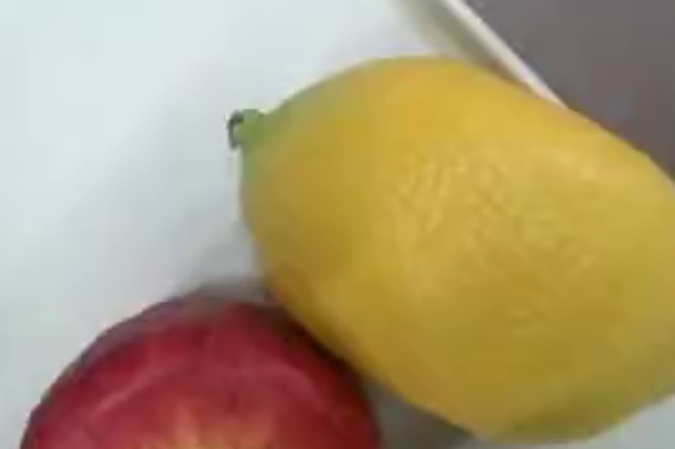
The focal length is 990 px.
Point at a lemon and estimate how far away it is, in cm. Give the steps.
Pixel: (470, 239)
Edge pixels: (391, 388), (537, 95)
Size in the image = √((537 − 391)² + (388 − 95)²) = 327 px
Physical size ≈ 5.4 cm
Distance = focal length × physical size ÷ size in the image = 990 × 5.4 ÷ 327 = 16.3 cm
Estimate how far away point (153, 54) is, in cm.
21.5
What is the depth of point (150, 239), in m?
0.218
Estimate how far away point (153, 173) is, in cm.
21.7
